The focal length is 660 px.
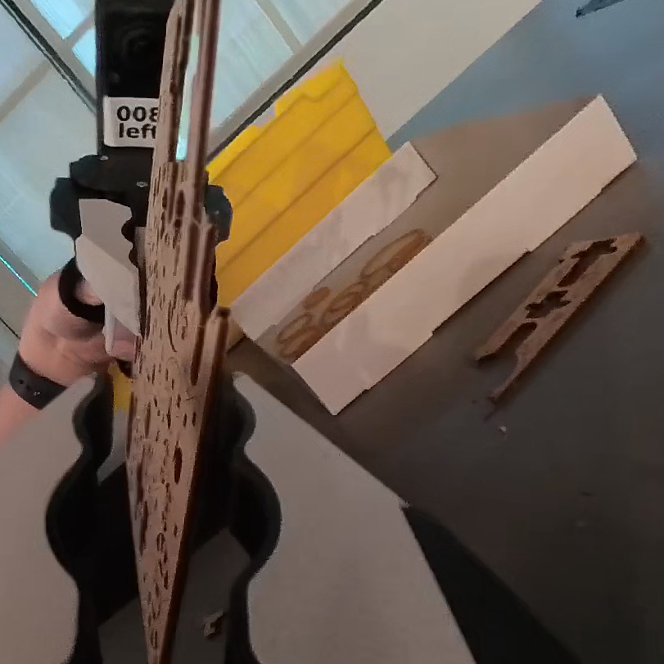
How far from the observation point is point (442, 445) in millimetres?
245

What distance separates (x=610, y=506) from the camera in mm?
183

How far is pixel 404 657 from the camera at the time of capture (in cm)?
7.2

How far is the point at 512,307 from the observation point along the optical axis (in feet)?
0.973

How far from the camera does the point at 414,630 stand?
76 millimetres

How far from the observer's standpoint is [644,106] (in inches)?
14.89

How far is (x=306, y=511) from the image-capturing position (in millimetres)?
93
